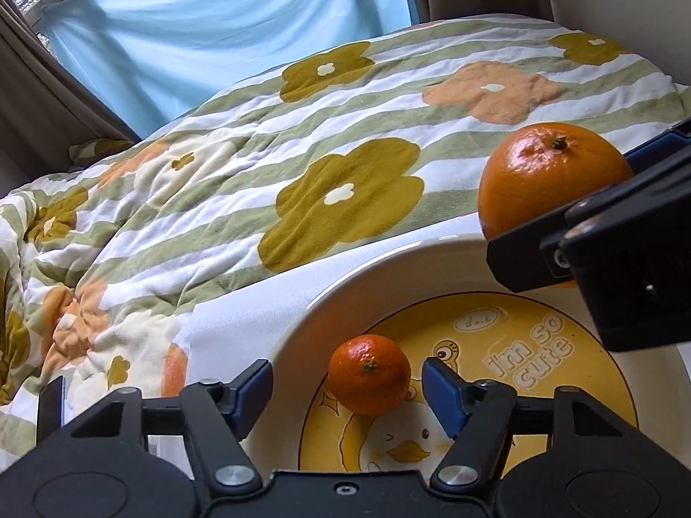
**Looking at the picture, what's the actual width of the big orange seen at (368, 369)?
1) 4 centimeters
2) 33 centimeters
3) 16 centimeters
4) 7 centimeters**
1) 4 centimeters

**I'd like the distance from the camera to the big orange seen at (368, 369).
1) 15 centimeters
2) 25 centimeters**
1) 15 centimeters

